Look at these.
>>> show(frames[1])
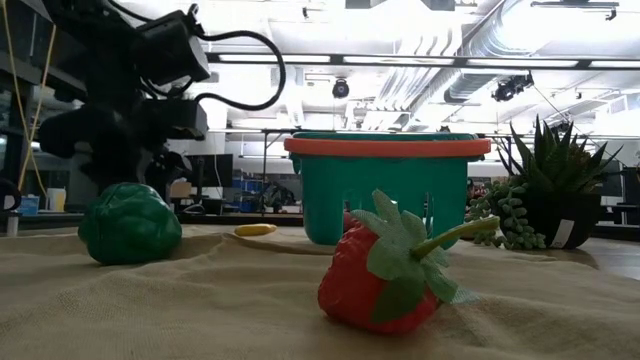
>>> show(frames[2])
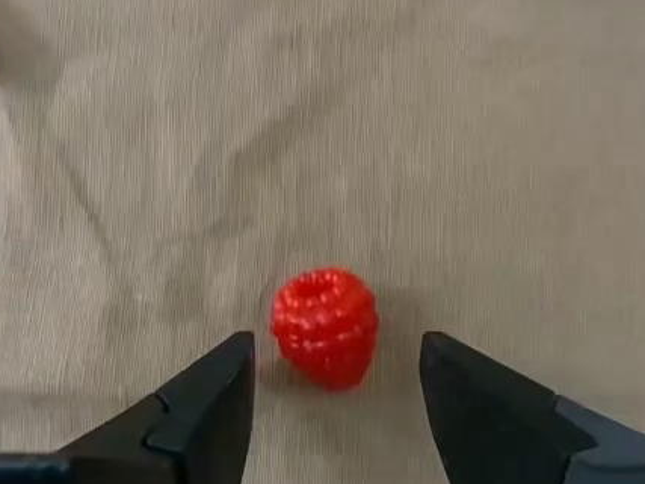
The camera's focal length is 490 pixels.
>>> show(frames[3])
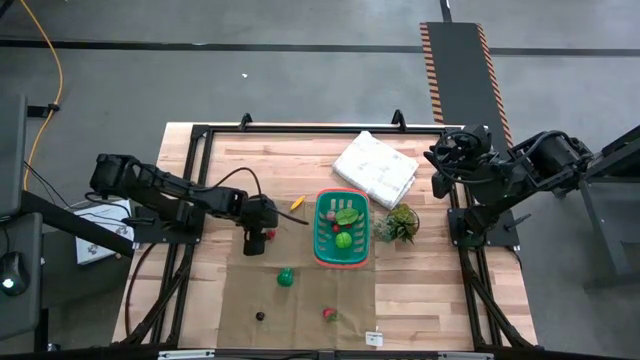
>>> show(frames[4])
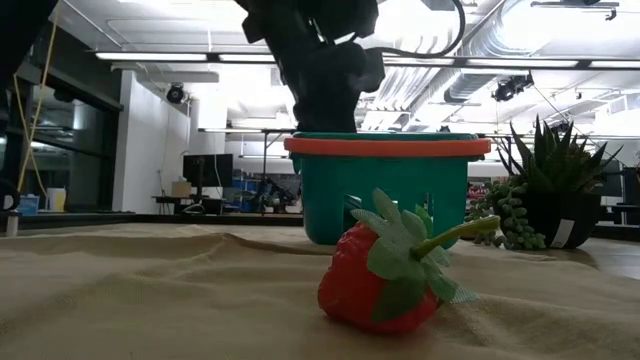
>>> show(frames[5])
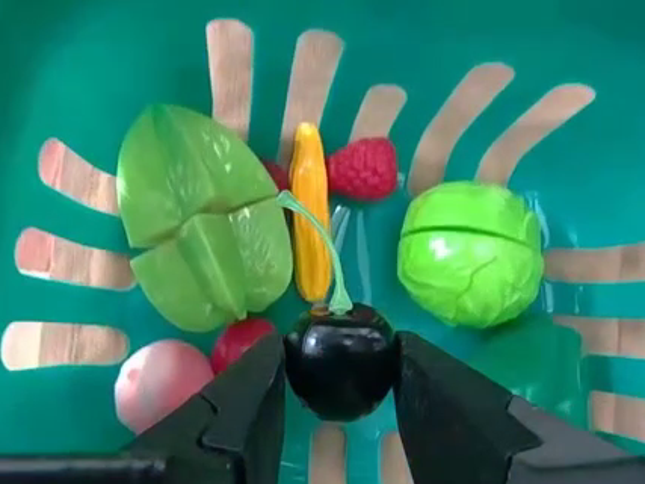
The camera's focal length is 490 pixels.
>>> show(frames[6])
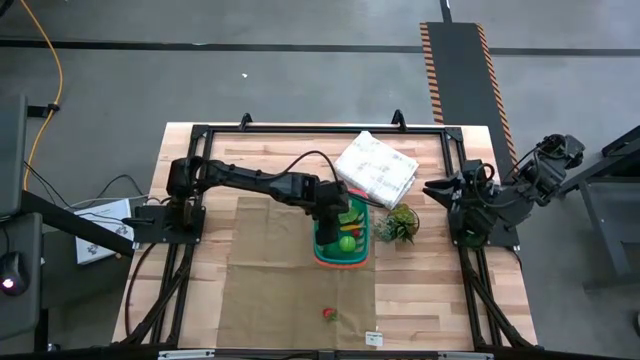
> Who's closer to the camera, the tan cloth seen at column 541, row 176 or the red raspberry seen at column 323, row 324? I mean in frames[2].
the red raspberry
